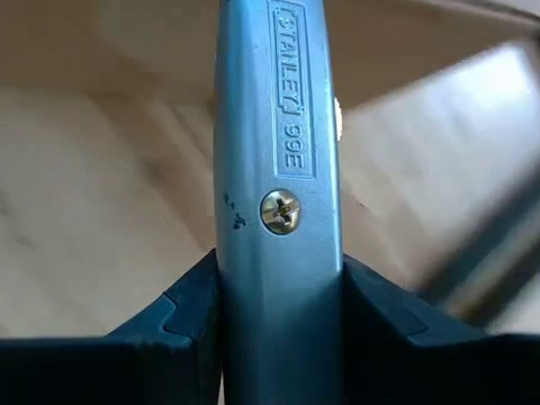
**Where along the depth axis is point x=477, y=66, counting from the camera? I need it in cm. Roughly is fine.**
Close to 37 centimetres.

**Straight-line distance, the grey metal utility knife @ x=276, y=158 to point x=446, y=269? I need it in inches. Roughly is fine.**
Close to 13 inches.

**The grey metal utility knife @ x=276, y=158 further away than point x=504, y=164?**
no

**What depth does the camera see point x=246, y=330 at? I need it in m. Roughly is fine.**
Maybe 0.08 metres.

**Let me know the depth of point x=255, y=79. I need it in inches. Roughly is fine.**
About 3 inches from the camera.

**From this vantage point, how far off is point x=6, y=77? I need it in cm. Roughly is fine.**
About 22 centimetres.

